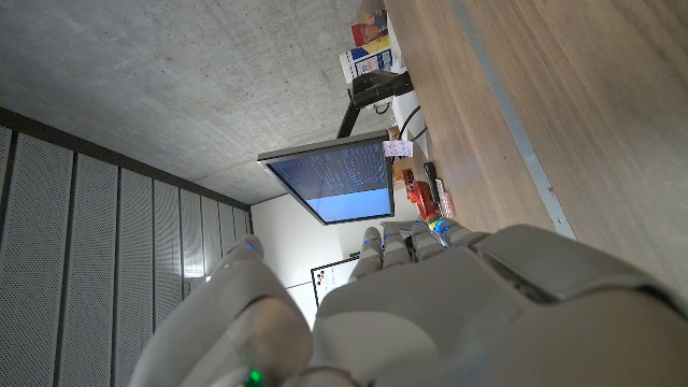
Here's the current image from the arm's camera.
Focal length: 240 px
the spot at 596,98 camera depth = 14.0 centimetres
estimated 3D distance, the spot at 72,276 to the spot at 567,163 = 170.7 centimetres
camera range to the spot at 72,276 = 108.7 centimetres
